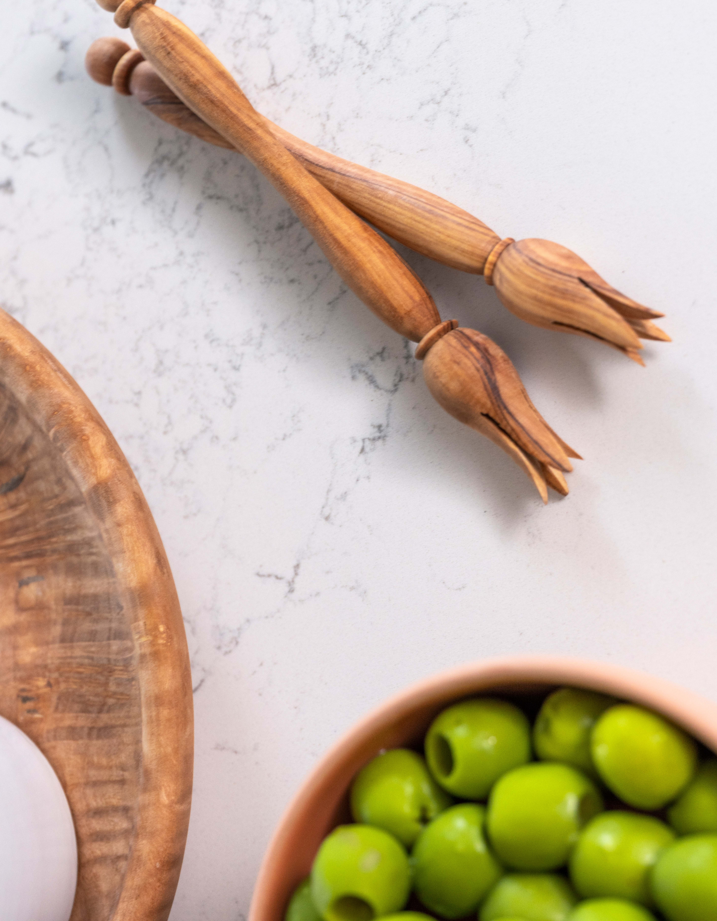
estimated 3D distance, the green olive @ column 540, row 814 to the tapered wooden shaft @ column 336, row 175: 159 millimeters
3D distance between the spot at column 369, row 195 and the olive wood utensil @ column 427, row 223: 17 millimeters
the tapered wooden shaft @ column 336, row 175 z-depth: 274 millimeters
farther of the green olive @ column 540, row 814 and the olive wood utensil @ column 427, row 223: the olive wood utensil
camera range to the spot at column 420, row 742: 220 millimeters
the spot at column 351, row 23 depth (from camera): 295 millimeters
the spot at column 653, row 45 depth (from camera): 266 millimeters
